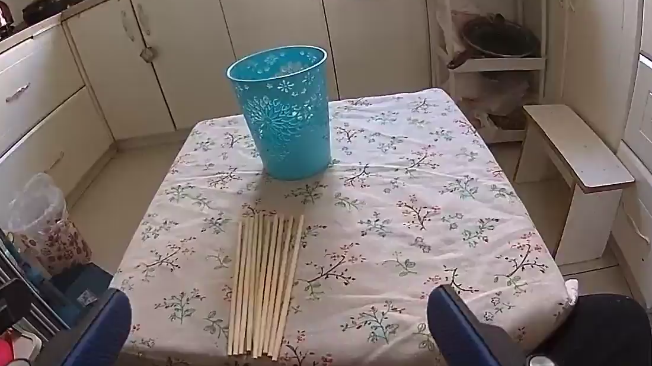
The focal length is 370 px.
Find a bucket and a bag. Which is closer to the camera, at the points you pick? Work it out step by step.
Bucket: at (281, 93), depth: about 42.5 cm
Bag: at (41, 227), depth: about 93.6 cm
Depths: 42.5 < 93.6
Answer: bucket
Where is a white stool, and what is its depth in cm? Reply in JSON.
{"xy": [558, 139], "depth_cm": 70.4}
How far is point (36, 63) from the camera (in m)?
1.18
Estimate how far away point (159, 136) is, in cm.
164.2
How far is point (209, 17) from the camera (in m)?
1.26
